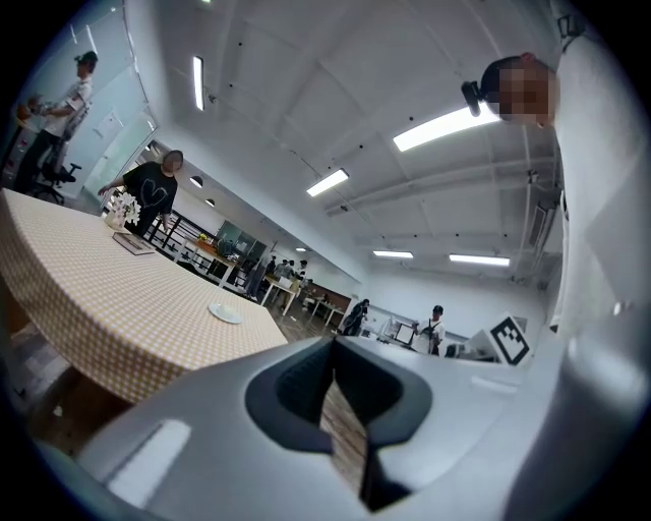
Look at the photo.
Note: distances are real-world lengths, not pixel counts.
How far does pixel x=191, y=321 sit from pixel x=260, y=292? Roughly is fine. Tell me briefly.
4.4 m or so.
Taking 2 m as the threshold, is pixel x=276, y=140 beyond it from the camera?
yes
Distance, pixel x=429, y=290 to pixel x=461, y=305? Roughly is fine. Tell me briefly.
Around 1.0 m.
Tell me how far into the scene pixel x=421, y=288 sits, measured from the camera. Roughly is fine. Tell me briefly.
Close to 4.2 m.
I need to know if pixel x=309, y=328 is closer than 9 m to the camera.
yes
